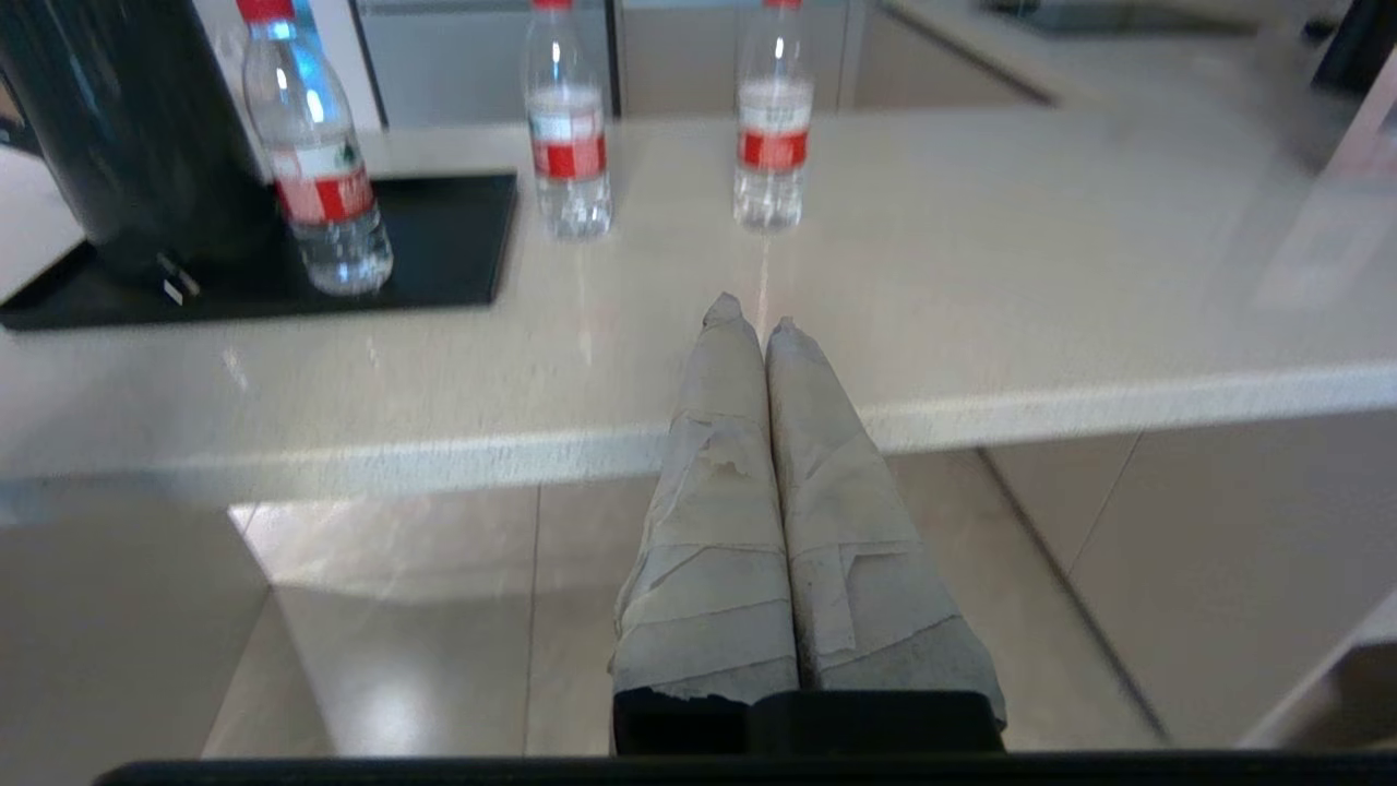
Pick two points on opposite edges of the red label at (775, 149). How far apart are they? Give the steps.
Real size ≈ 5.7 cm
Opposite edges: (739, 151), (805, 149)
Size in the image = √((805 − 739)² + (151 − 149)²) = 66 px
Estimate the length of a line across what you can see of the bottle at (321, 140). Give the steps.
Real size ≈ 5.8 cm
Opposite edges: (268, 158), (352, 130)
Size in the image = √((352 − 268)² + (158 − 130)²) = 89 px
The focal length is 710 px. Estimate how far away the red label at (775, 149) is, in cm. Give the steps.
Distance = focal length × real size ÷ size in the image = 710 × 5.7 ÷ 66 = 61.3 cm
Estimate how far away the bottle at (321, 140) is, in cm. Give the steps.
Distance = focal length × real size ÷ size in the image = 710 × 5.8 ÷ 89 = 46.3 cm
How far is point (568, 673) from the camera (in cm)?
121.3
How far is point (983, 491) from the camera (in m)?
1.533
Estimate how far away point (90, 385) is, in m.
0.462
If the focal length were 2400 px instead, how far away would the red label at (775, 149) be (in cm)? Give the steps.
Distance = focal length × real size ÷ size in the image = 2400 × 5.7 ÷ 66 = 207.3 cm
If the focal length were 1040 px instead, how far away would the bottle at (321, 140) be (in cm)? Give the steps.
Distance = focal length × real size ÷ size in the image = 1040 × 5.8 ÷ 89 = 67.8 cm
